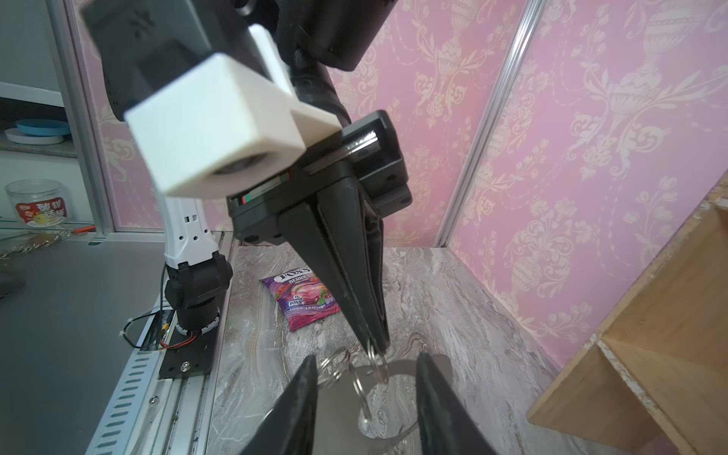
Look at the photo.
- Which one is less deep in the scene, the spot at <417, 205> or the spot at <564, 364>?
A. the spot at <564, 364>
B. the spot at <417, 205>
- A
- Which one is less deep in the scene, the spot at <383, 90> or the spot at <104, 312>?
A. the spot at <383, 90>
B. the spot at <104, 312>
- B
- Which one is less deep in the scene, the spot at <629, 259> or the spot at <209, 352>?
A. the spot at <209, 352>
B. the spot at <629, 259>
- A
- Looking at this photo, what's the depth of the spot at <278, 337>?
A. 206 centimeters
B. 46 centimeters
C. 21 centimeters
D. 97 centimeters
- B
